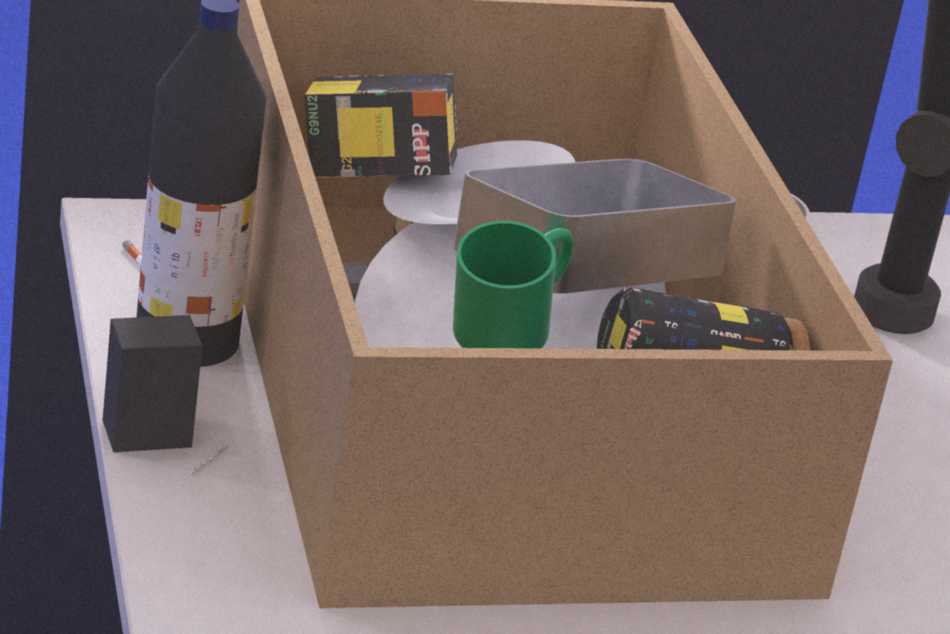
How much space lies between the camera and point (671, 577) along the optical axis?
1.951 metres

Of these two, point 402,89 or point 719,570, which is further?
point 402,89

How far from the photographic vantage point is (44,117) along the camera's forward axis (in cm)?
263.4

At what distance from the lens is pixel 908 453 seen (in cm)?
218.9

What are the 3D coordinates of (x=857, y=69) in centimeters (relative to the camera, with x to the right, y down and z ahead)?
(41.5, -26.9, 280.8)

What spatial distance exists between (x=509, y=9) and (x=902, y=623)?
2.253 feet

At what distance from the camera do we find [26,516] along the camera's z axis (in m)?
2.894

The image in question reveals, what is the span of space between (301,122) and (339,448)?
0.588m

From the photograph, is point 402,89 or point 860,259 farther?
point 860,259

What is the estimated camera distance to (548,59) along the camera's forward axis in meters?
2.367

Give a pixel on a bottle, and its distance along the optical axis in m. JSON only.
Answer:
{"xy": [203, 184], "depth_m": 2.057}

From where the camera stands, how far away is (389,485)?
72.84 inches

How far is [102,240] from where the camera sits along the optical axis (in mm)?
2301

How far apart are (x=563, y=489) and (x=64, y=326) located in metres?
1.027

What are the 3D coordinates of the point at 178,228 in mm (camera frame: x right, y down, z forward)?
(-238, -71, 2080)

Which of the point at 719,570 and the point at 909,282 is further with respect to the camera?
the point at 909,282

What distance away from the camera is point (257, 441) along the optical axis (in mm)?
2069

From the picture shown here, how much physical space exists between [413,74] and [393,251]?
0.676 feet
